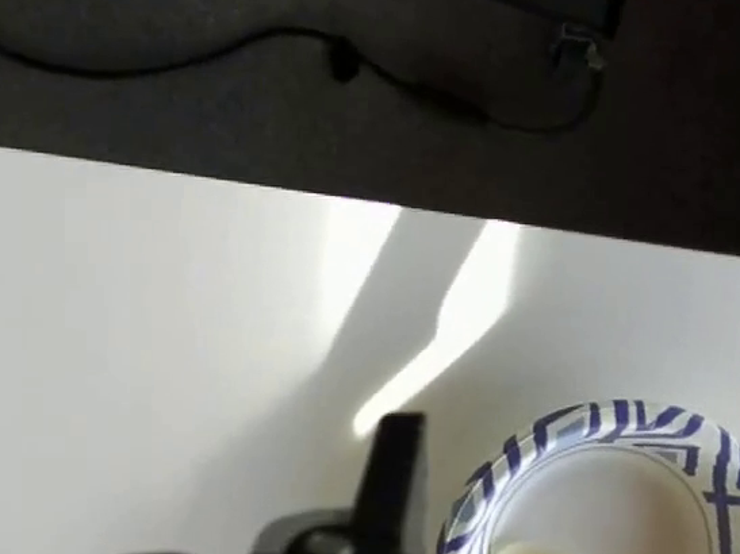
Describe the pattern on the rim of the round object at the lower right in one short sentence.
The rim has a geometric pattern of dark blue and grey-blue stripes on white.

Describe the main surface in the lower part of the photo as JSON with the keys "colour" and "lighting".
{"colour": "white", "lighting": "bright streaks of light and soft shadows"}

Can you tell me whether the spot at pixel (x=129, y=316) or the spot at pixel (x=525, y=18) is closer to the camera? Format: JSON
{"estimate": "spot at pixel (x=129, y=316)"}

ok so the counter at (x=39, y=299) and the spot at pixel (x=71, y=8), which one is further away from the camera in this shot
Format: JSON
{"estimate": "spot at pixel (x=71, y=8)"}

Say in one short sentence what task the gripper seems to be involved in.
The gripper seems to be working near a round piece of tableware, but the exact task isn't clear.

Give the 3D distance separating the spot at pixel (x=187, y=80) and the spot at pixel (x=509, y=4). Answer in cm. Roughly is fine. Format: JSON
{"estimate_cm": 36}

